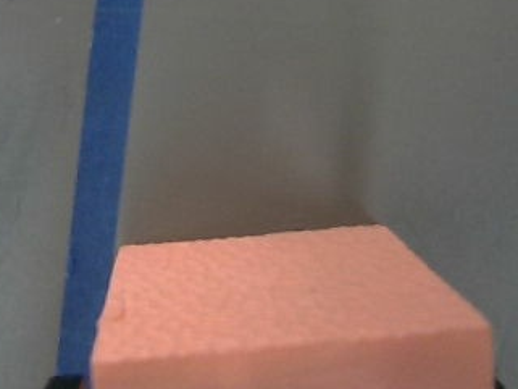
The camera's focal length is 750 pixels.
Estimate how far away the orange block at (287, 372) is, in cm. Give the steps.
Actual size ≈ 5.9 cm
Opposite edges: (92, 372), (492, 372)
Size in the image = 492 - 92 = 400 px
Depth = focal length × actual size / size in the image = 750 × 5.9 / 400 = 11.1 cm
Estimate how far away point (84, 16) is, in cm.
16.0
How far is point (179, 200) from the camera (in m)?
0.17
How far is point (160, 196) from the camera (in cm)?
16.5
